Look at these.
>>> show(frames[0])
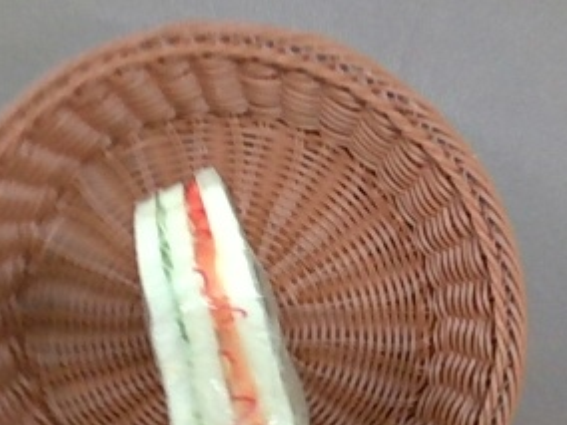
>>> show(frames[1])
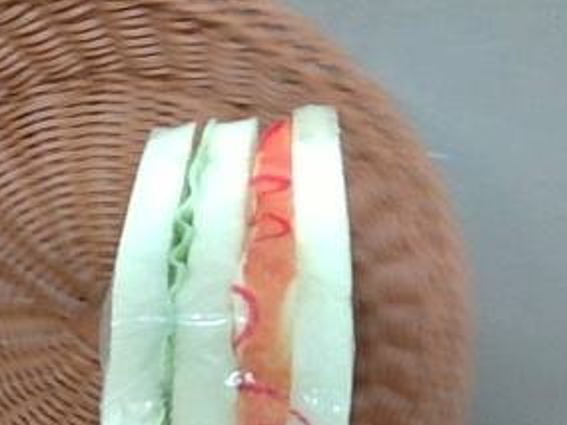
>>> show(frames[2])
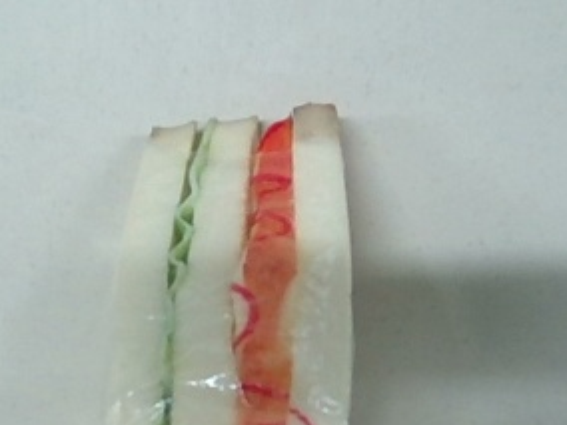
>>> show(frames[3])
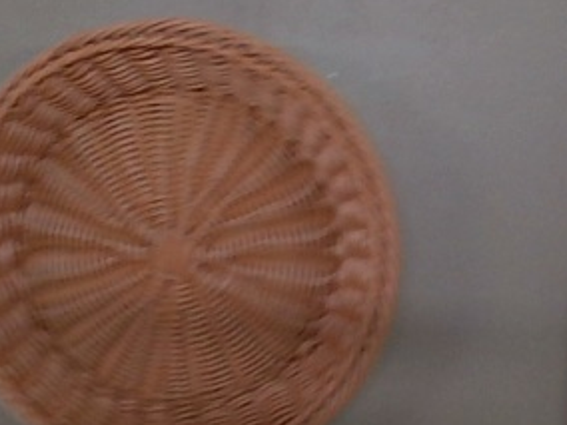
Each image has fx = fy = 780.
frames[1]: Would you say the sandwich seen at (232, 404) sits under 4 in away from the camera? No.
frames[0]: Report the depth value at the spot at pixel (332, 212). The spot at pixel (332, 212) sits 15.8 in from the camera.
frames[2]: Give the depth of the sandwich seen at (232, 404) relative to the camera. From the lens, the sandwich seen at (232, 404) is about 5.4 in away.
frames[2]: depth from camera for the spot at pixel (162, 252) From the lens, the spot at pixel (162, 252) is about 6.2 in away.
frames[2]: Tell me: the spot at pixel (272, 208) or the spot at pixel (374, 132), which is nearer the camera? Comparing the spot at pixel (272, 208) and the spot at pixel (374, 132), the smaller distance from the camera belongs to the spot at pixel (272, 208).
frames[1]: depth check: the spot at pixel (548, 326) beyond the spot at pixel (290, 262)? Yes.
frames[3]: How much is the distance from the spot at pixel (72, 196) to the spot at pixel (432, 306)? The distance separating the spot at pixel (72, 196) and the spot at pixel (432, 306) is roughly 10.2 in.
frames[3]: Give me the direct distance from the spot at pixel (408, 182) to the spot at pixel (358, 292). Between the spot at pixel (408, 182) and the spot at pixel (358, 292), the distance is 3.5 in.
